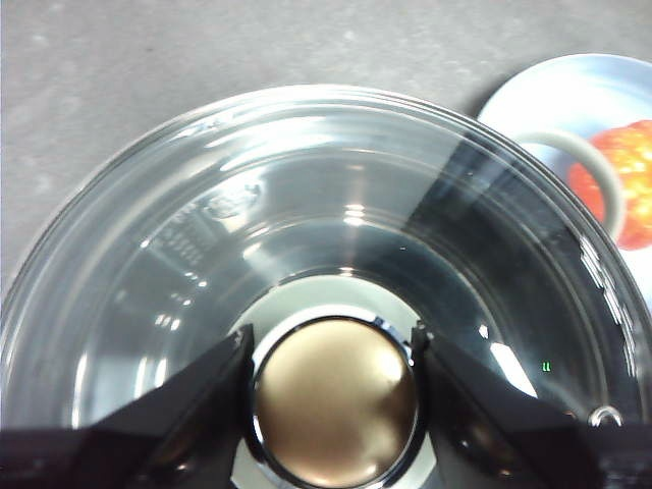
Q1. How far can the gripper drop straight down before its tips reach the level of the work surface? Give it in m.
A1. about 0.18 metres

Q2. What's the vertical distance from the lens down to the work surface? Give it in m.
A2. about 0.32 metres

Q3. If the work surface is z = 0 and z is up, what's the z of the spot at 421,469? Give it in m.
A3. about 0.19 metres

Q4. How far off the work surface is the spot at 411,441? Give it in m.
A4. about 0.21 metres

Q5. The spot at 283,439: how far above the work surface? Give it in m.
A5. about 0.21 metres

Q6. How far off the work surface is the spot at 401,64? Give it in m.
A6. about 0.00 metres

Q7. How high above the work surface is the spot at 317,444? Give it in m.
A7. about 0.21 metres

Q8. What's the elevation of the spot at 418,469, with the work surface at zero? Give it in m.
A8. about 0.19 metres

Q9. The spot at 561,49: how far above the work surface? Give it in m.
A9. about 0.00 metres

